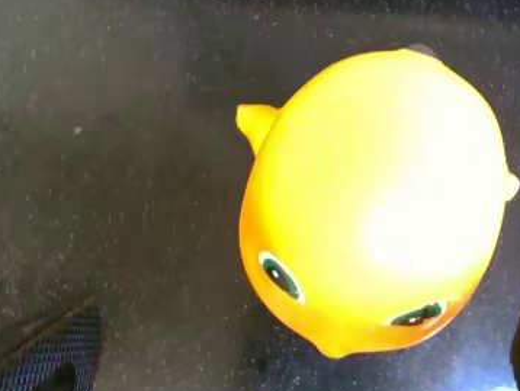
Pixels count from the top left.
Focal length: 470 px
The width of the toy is 6.1cm.
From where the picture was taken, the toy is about 8.9cm away.
